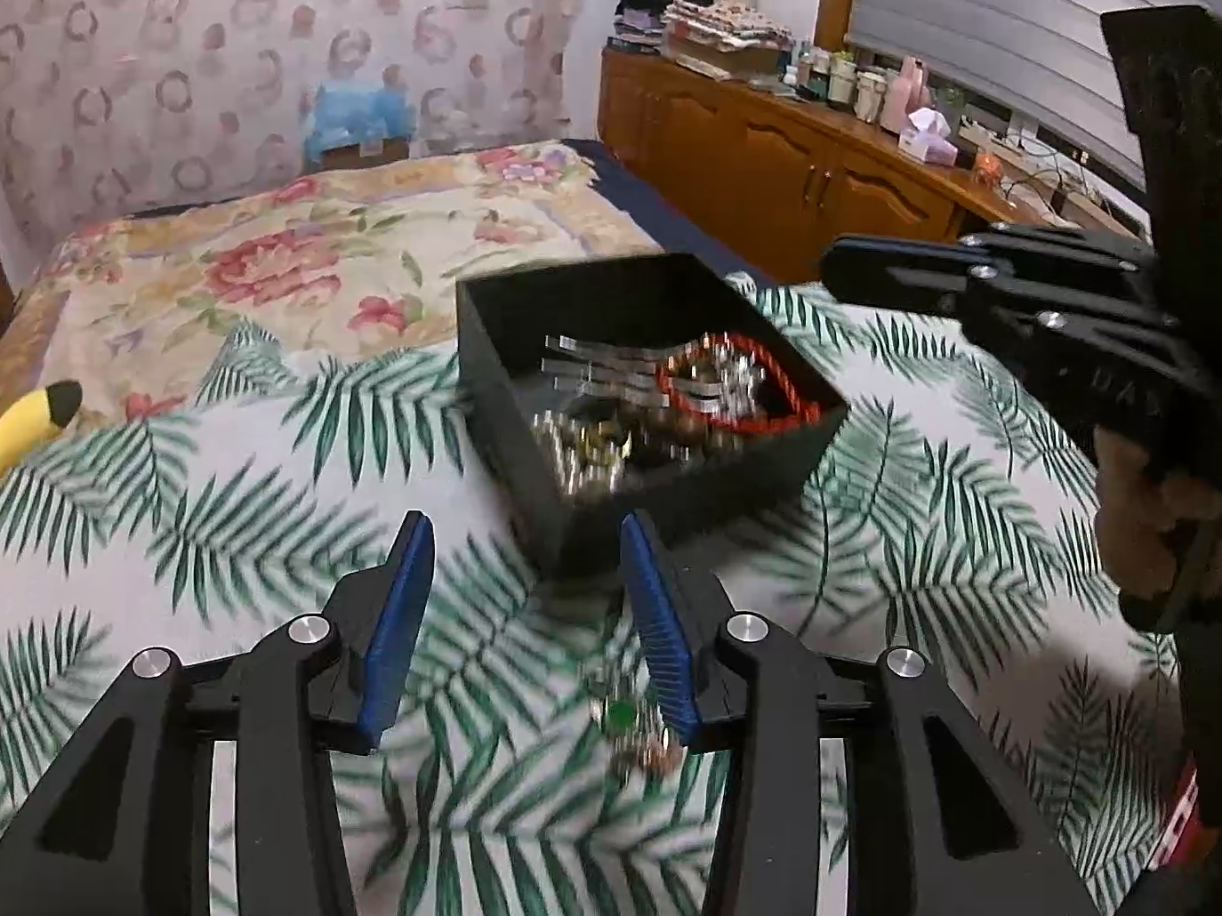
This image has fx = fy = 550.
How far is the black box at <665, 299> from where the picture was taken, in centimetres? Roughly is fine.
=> 28 centimetres
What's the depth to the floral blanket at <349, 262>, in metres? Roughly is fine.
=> 0.94 metres
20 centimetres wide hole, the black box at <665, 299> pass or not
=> Yes
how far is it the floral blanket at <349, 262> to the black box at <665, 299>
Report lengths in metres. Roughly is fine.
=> 0.79 metres
